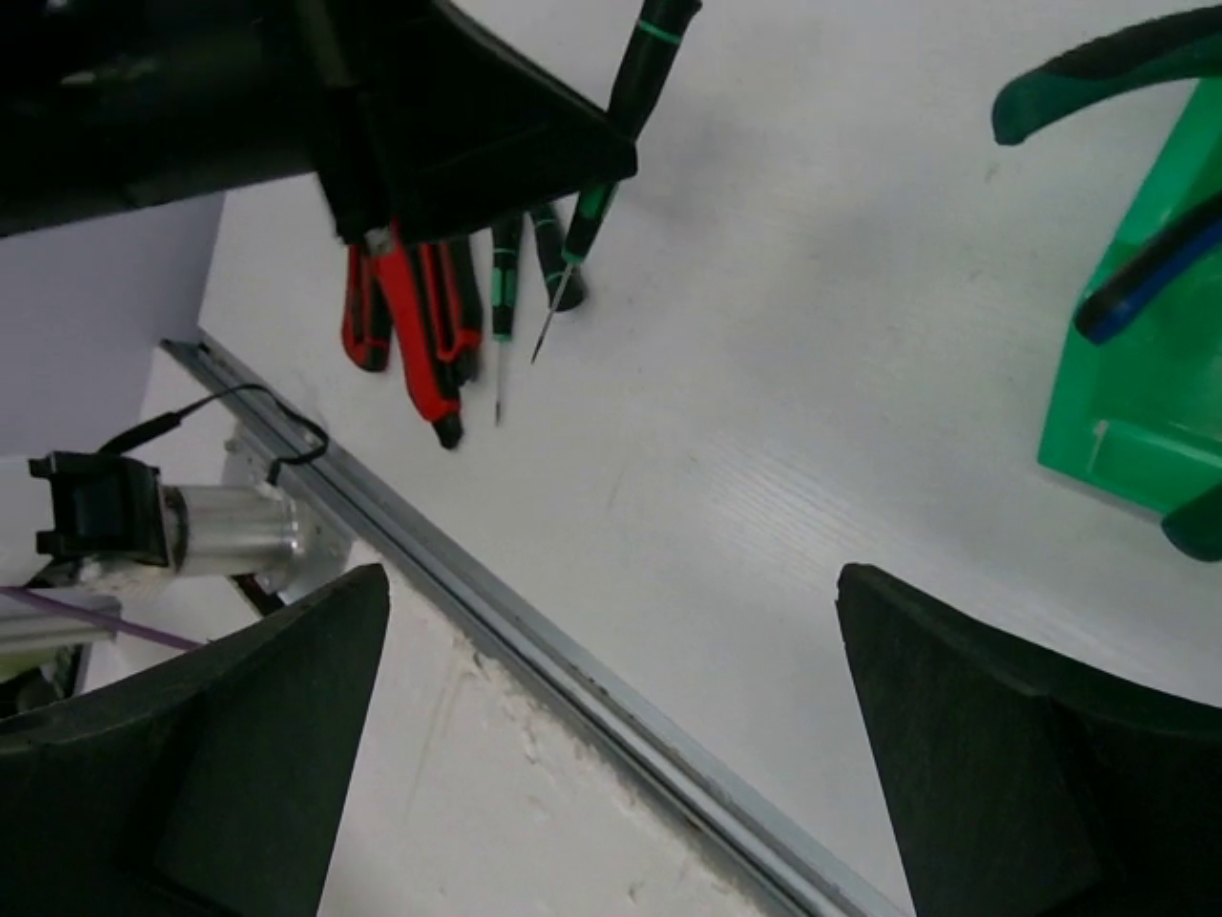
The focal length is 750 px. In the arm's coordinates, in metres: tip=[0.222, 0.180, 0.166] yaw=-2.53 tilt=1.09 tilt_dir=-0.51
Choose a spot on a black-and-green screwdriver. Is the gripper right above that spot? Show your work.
Black-and-green screwdriver: at (634, 96)
Spot straight below the gripper: (910, 552)
Offset right in the image: about -0.050 m
Offset up in the image: about 0.155 m
Image right, in the arm's axes = (cos(yaw), sin(yaw)) = (cos(-2.53), sin(-2.53)) = (-0.819, -0.574)
Image up, in the arm's axes = (-sin(yaw), cos(yaw)) = (0.574, -0.819)
Move = offset right * image right + offset up * image up = -0.050 * (-0.819, -0.574) + 0.155 * (0.574, -0.819) = (0.130, -0.098) m
New position = tip + move = (0.222, 0.180) + (0.130, -0.098) = (0.352, 0.082) m
Length of the move = sqrt(0.130^2 + (-0.098)^2) = 0.163 m
Lined up (within 0.02 m)? 0.163 >= 0.02, so no
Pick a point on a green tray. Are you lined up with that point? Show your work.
Green tray: at (1135, 411)
Spot straight below the gripper: (910, 552)
Offset right in the image: about 0.077 m
Offset up in the image: about 0.042 m
Image right, in the arm's axes = (cos(yaw), sin(yaw)) = (cos(-2.53), sin(-2.53)) = (-0.819, -0.574)
Image up, in the arm's axes = (-sin(yaw), cos(yaw)) = (0.574, -0.819)
Move = offset right * image right + offset up * image up = 0.077 * (-0.819, -0.574) + 0.042 * (0.574, -0.819) = (-0.039, -0.079) m
New position = tip + move = (0.222, 0.180) + (-0.039, -0.079) = (0.183, 0.101) m
Length of the move = sqrt((-0.039)^2 + (-0.079)^2) = 0.088 m
Lined up (within 0.02 m)? 0.088 >= 0.02, so no
